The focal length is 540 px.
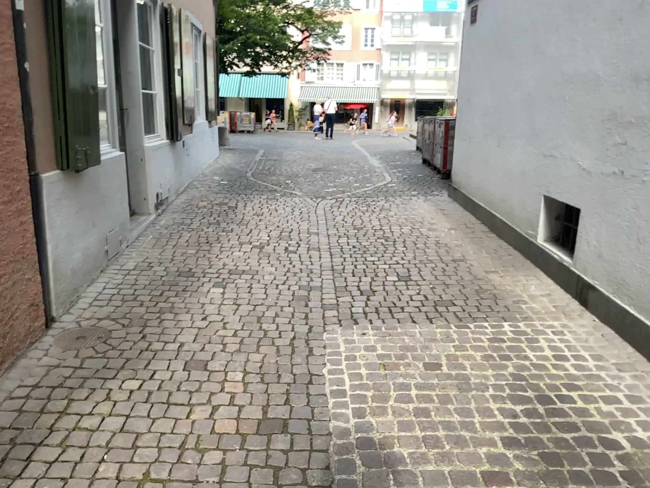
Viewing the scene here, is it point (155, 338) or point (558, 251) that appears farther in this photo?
point (558, 251)

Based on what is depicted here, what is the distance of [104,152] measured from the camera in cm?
424

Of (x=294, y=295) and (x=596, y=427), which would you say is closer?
(x=596, y=427)

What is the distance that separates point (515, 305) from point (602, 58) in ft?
5.41

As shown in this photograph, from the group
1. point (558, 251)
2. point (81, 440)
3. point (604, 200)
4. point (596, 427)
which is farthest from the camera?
point (558, 251)

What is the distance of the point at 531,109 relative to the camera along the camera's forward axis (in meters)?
4.50

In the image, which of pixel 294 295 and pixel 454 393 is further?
pixel 294 295

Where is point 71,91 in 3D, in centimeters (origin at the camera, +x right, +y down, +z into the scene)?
(-149, -92, 324)

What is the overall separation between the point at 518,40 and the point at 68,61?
12.2 ft

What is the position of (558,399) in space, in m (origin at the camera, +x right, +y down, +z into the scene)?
(1.11, 0.72, 2.51)

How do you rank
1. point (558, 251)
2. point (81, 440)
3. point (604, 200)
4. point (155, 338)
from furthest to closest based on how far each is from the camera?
point (558, 251) → point (604, 200) → point (155, 338) → point (81, 440)

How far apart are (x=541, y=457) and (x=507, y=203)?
3208 millimetres

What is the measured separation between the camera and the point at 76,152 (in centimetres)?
337

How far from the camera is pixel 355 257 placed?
4.62m

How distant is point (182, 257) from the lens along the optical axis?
14.6 ft

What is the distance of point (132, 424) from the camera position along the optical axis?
228 centimetres

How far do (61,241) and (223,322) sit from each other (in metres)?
1.09

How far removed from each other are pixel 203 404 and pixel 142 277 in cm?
177

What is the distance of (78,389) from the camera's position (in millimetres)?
2512

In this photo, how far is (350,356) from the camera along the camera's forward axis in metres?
2.91

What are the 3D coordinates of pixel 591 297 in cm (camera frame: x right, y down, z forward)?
(174, 34, 344)

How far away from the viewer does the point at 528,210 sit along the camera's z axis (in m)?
4.50

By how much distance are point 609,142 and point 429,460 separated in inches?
90.9
